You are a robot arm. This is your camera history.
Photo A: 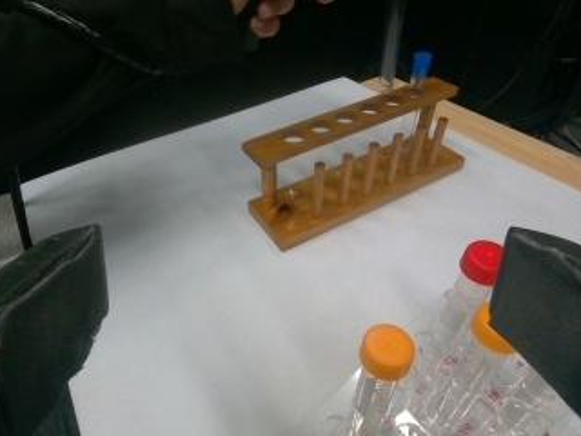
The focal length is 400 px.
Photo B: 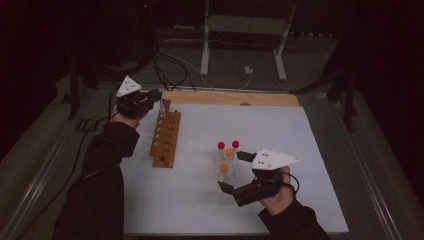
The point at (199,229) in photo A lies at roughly 0.390 m from the camera.
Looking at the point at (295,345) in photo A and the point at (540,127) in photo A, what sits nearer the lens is the point at (295,345) in photo A.
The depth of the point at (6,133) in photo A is 0.269 m.
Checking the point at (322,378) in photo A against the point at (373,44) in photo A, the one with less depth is the point at (322,378) in photo A.
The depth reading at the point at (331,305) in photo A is 0.323 m.
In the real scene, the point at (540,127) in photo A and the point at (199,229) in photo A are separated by 1.712 m, point to point.
